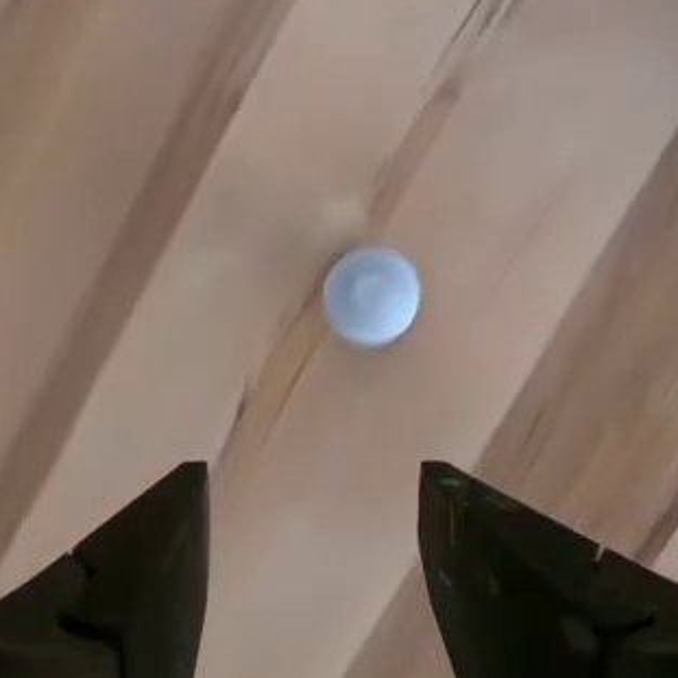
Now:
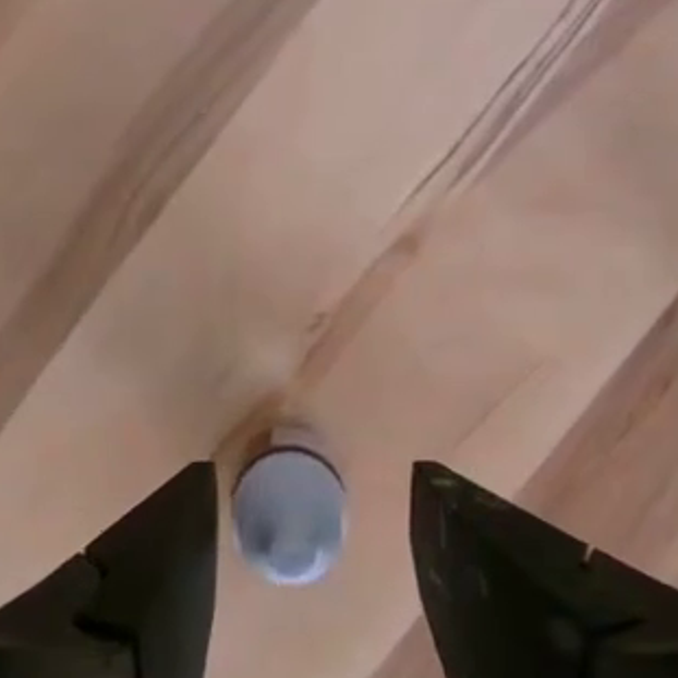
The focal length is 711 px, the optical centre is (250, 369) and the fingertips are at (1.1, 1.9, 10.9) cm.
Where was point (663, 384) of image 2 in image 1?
out of view
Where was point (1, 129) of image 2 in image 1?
[107, 58]
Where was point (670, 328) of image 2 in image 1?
out of view
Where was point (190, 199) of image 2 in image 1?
[263, 88]
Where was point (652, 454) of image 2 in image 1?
out of view
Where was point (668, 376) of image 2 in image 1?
out of view
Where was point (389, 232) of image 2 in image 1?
[430, 85]
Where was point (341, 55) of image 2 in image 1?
out of view
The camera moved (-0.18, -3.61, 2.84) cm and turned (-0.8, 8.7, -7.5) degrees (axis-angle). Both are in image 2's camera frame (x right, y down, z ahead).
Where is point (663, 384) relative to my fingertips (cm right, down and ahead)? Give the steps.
Same point in image 1: out of view, so can't triangulate
Depth by eye ≈ 13.6 cm
Right of the camera = (x − centre x) × depth ÷ focal length = (663 − 250) × 13.6 ÷ 711 = 7.9 cm
Down from the camera = (y − centre y) × depth ÷ focal length = (384 − 369) × 13.6 ÷ 711 = 0.3 cm
Offset = (right, down, depth) − fingertips = (7.9, 0.3, 13.6) − (1.1, 1.9, 10.9) = (6.8, -1.6, 2.7) cm
Is that point where the fingertips would close? no
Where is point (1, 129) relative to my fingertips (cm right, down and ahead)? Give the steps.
Same point in image 1: (107, 58)
Lens distortion: small
Without the rotation = (107, 58) rotated by (0.8, -8.7, 7.5) degrees = (35, 10)
Shift in y = 10 − 129 = -119 px
Pixels from centre = 10 − 369 = -359 px
Depth = (focal length × move down − pixels from centre × move ahead) ÷ shift = (711 × (-3.61) − (-359) × 2.84) ÷ (-119) = (-2566.71 − (-1019.56)) ÷ (-119) = -1547.15 ÷ (-119) = 13.0 cm
Right of the camera = (x − centre x) × depth ÷ focal length = (1 − 250) × 13.0 ÷ 711 = -4.6 cm
Down from the camera = (y − centre y) × depth ÷ focal length = (129 − 369) × 13.0 ÷ 711 = -4.4 cm
Offset = (right, down, depth) − fingertips = (-4.6, -4.4, 13.0) − (1.1, 1.9, 10.9) = (-5.7, -6.3, 2.1) cm
Is that point where the fingertips would close? no
